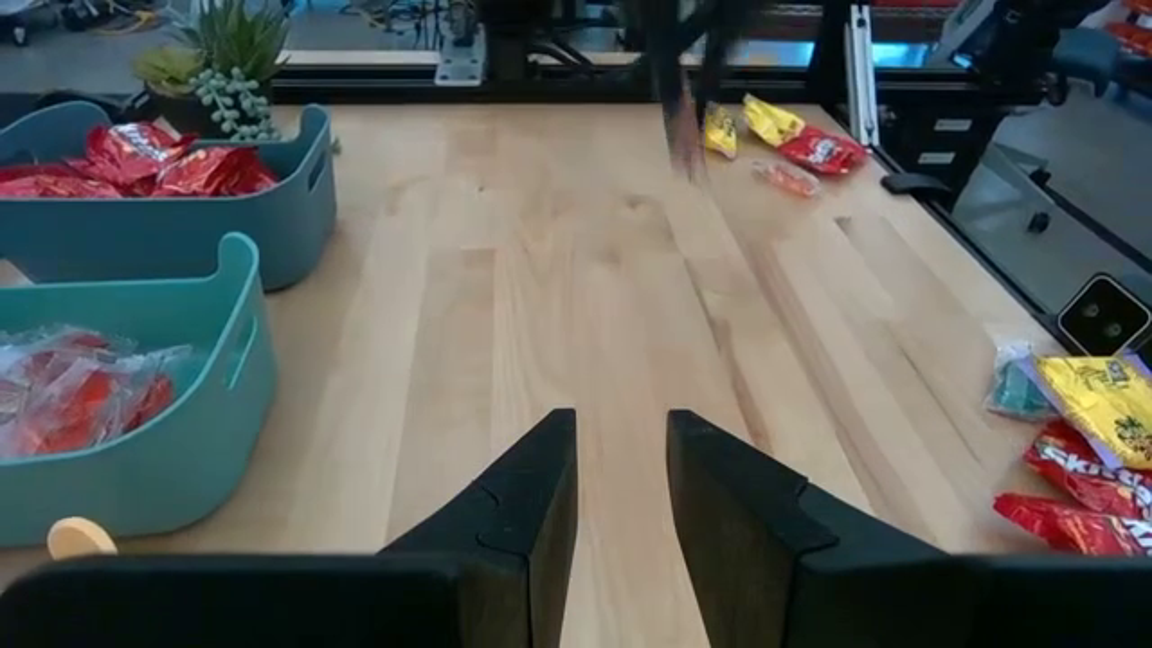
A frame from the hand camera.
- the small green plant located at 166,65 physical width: 5.6 cm
